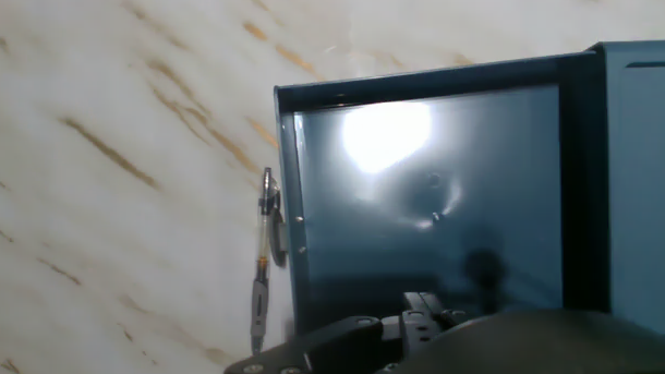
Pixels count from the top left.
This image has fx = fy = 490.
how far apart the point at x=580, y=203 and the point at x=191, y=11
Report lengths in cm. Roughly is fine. 31 cm
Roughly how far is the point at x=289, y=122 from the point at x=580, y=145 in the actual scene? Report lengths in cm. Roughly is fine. 20 cm
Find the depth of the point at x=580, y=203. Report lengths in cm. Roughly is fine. 33 cm
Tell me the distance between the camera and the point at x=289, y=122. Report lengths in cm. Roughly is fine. 36 cm
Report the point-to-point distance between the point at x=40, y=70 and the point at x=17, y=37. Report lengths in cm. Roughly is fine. 3 cm
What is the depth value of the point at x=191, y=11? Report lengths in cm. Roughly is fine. 37 cm
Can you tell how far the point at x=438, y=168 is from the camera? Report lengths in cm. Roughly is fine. 36 cm
